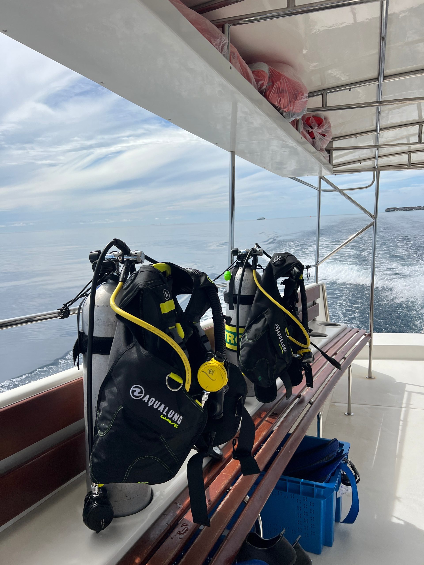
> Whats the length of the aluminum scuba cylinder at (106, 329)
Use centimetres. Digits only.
61.2
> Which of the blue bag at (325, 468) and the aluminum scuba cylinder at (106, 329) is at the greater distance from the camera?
blue bag
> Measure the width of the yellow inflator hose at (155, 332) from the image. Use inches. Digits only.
0.5
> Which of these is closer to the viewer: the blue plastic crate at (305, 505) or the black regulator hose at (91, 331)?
black regulator hose
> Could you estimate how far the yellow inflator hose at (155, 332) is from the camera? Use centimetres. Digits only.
115.5
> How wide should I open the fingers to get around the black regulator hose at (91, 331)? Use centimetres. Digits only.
1.3
